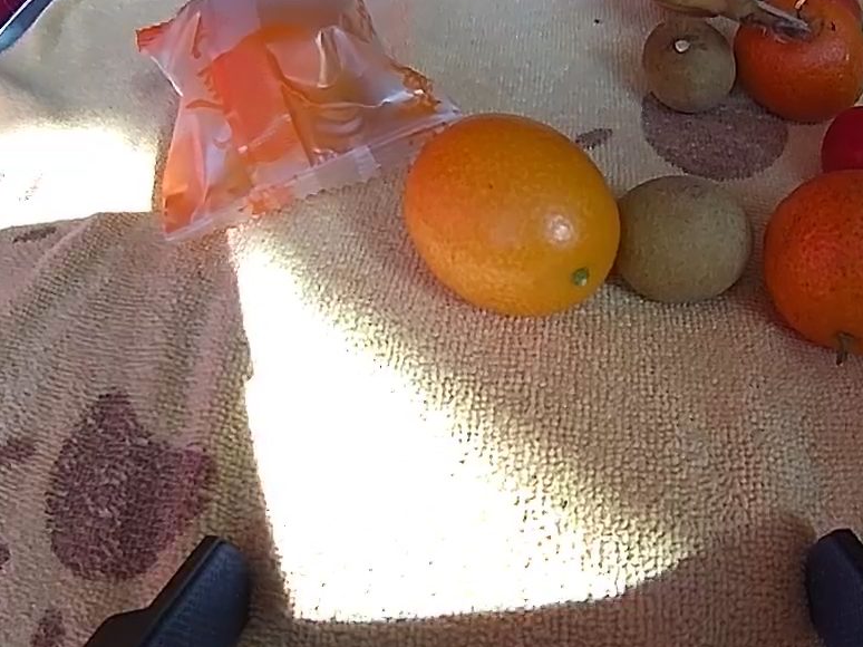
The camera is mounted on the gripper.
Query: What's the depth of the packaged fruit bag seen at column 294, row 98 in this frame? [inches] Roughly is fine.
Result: That's 5 inches.
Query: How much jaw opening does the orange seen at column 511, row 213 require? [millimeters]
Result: About 42 millimeters.
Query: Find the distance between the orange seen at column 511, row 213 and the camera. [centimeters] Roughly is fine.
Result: Looks like 12 centimeters.
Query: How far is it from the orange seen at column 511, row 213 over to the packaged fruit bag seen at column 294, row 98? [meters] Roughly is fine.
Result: About 0.06 meters apart.
